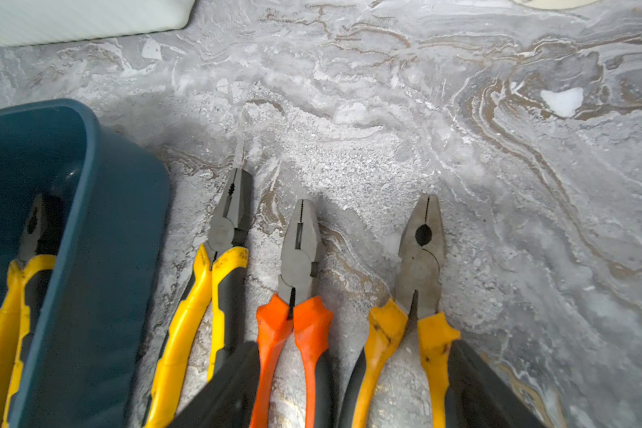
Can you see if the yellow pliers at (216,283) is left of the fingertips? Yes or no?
yes
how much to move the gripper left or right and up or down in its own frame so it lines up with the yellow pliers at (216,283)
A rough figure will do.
0.09 metres to the left, 0.03 metres down
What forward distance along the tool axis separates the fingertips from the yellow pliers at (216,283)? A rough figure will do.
roughly 0.07 metres
